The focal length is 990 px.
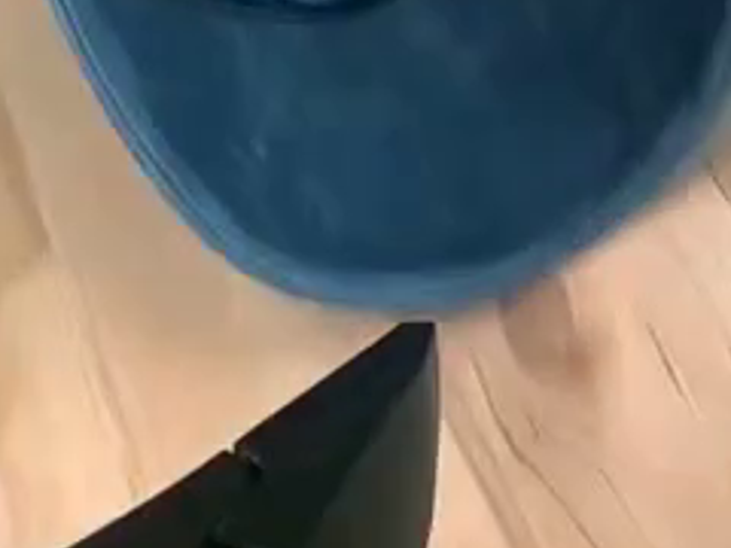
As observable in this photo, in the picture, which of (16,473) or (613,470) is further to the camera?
(16,473)

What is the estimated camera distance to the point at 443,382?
0.745ft

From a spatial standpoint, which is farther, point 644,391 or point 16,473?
point 16,473

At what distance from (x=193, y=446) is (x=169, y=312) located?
0.118 ft

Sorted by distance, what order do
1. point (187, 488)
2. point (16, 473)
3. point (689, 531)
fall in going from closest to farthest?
1. point (187, 488)
2. point (689, 531)
3. point (16, 473)

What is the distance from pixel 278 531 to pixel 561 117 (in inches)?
6.38

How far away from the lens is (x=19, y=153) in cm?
31.7

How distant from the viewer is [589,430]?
8.14 inches

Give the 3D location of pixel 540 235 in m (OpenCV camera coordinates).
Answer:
(0.038, -0.008, 0.211)

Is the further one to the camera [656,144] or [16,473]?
[16,473]

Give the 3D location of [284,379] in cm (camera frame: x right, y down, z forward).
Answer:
(-1.8, 2.5, 25.1)

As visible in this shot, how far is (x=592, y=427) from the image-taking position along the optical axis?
0.206 metres

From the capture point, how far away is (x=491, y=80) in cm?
22.2

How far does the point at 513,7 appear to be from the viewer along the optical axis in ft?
0.720

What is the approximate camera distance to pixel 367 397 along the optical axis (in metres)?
0.086

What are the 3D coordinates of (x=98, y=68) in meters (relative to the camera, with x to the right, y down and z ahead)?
(-0.057, -0.045, 0.226)

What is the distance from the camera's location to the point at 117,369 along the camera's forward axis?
0.922 ft

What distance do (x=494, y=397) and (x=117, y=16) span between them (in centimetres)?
12.1

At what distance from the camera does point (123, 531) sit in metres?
0.068

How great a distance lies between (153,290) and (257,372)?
43 millimetres

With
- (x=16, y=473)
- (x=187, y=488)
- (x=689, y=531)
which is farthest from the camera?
(x=16, y=473)

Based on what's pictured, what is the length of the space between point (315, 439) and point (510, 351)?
0.145 meters

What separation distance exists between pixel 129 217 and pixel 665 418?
0.161 meters
